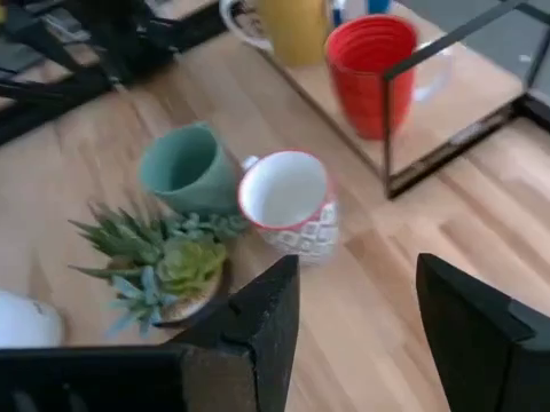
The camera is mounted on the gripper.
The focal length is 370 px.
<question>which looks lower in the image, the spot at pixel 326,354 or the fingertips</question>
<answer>The spot at pixel 326,354</answer>
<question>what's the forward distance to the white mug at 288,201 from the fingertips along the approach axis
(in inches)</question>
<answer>~10.4in</answer>
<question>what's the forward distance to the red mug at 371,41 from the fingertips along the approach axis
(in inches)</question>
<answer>~12.1in</answer>
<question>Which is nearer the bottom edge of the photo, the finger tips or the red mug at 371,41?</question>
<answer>The finger tips</answer>
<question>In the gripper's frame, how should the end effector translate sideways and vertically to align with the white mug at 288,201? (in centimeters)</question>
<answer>5.0cm left, then 7.4cm down</answer>
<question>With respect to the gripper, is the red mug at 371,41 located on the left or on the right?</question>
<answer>Right</answer>
